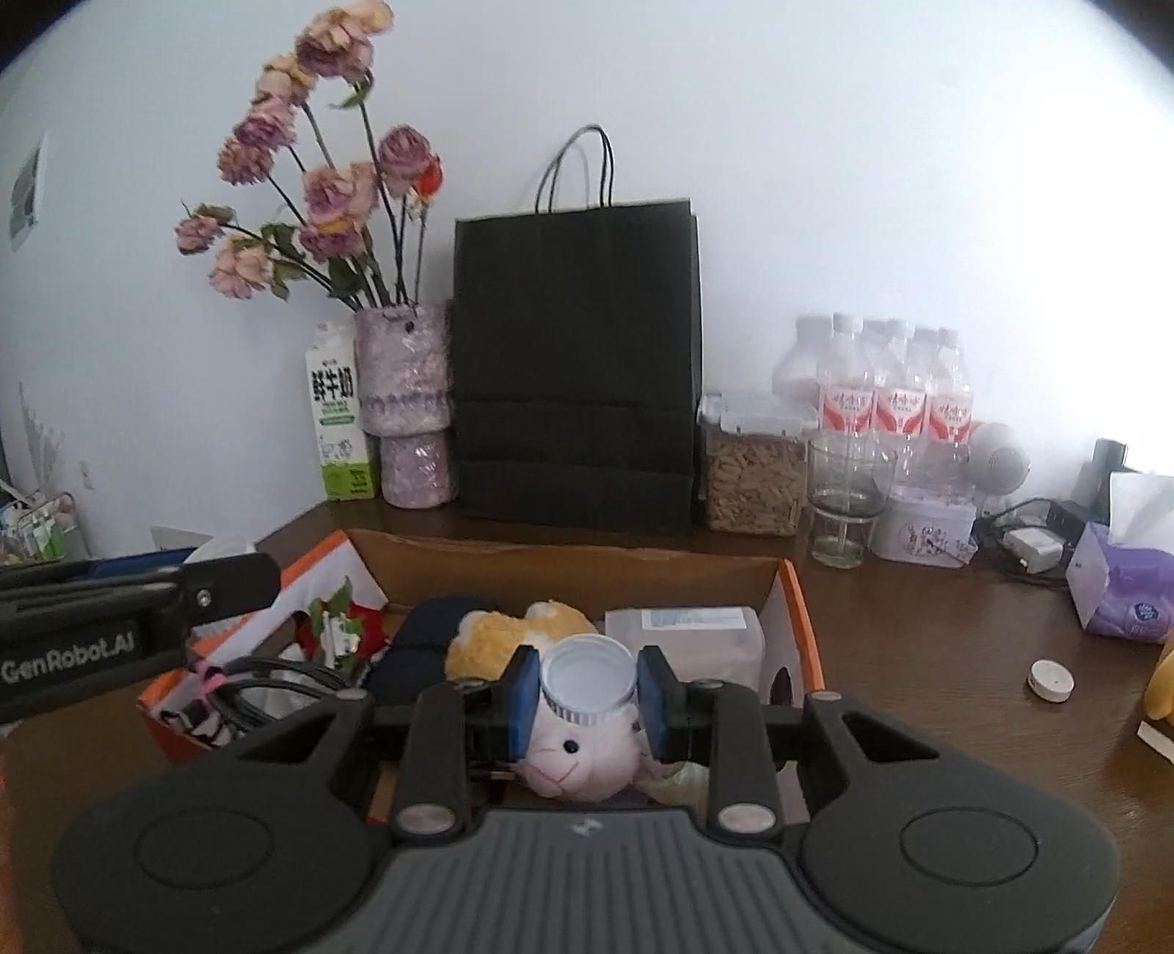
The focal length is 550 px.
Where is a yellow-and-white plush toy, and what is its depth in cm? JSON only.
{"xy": [486, 641], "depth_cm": 26.8}
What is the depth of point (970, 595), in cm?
41.1
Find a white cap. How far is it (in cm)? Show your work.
Location: (588, 674)
Opposite edges: (588, 634), (588, 724)
Size in pixels = 724 - 634 = 90 px
Actual size ≈ 2.4 cm
Depth = focal length * actual size / size in pixels = 550 * 2.4 / 90 = 14.7 cm
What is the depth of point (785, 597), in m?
0.31
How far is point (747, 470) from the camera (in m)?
0.52
